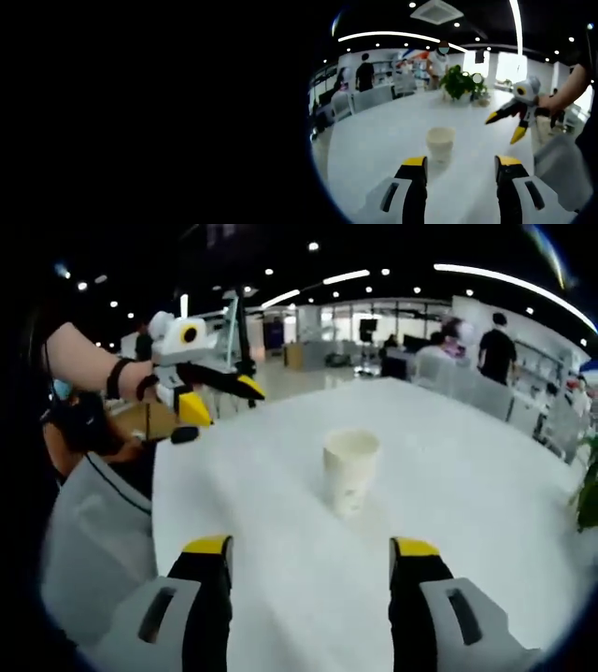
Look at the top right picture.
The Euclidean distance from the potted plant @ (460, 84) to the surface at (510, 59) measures 5006 millimeters.
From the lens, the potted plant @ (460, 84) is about 721 millimeters away.
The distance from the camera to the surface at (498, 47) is 4143 millimeters.
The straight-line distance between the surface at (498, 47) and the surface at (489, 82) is 2099 millimeters.
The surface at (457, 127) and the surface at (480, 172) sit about 277 millimeters from each other.
